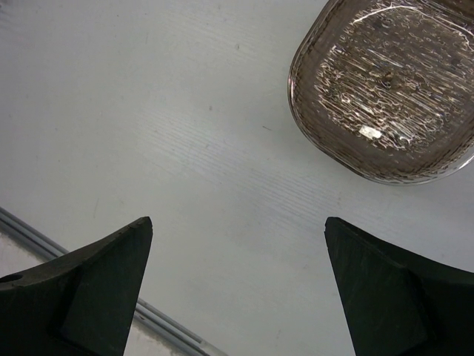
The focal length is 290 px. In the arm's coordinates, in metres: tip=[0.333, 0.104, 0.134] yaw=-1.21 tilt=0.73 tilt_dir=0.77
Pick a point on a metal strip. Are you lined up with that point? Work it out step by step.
Metal strip: pixel (185, 340)
Where the gripper would land, going straight down: (288, 178)
Gap right in the picture ≈ -0.126 m
Gap up in the picture ≈ -0.218 m
Picture right, in the arm's axes = (cos(yaw), sin(yaw)) = (cos(-1.21), sin(-1.21)) = (0.353, -0.936)
Picture up, in the arm's axes = (-sin(yaw), cos(yaw)) = (0.936, 0.353)
Move = gap right · picture right + gap up · picture up = -0.126 · (0.353, -0.936) + (-0.218) · (0.936, 0.353) = (-0.249, 0.041) m
Target = tip + move = (0.333, 0.104) + (-0.249, 0.041) = (0.084, 0.145) m
Length of the move = √((-0.249)² + 0.041²) = 0.252 m
Lined up (within 0.02 m)? 0.252 ≥ 0.02, so no
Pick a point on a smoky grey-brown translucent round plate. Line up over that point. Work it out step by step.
Smoky grey-brown translucent round plate: pixel (381, 83)
Where the gripper would land, going straight down: (288, 178)
Gap right in the picture ≈ 0.075 m
Gap up in the picture ≈ 0.082 m
Picture right, in the arm's axes = (cos(yaw), sin(yaw)) = (cos(-1.21), sin(-1.21)) = (0.353, -0.936)
Picture up, in the arm's axes = (-sin(yaw), cos(yaw)) = (0.936, 0.353)
Move = gap right · picture right + gap up · picture up = 0.075 · (0.353, -0.936) + 0.082 · (0.936, 0.353) = (0.103, -0.041) m
Target = tip + move = (0.333, 0.104) + (0.103, -0.041) = (0.436, 0.063) m
Length of the move = √(0.103² + (-0.041)²) = 0.111 m
Lined up before moving (within 0.02 m)? 0.111 ≥ 0.02, so no
